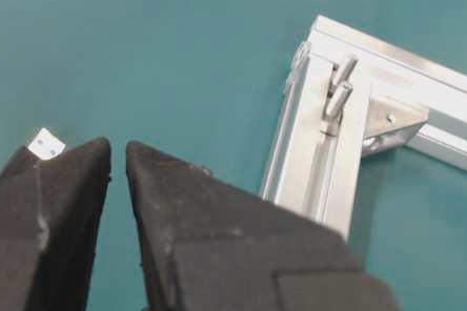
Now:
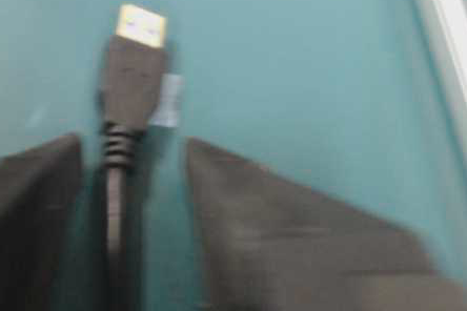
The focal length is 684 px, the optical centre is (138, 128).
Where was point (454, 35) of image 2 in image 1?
hidden
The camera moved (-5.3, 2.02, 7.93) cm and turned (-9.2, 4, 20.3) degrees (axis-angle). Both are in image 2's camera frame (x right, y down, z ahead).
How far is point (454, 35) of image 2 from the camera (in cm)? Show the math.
Same point in image 1: hidden, so can't triangulate
Depth by eye ≈ 17.0 cm
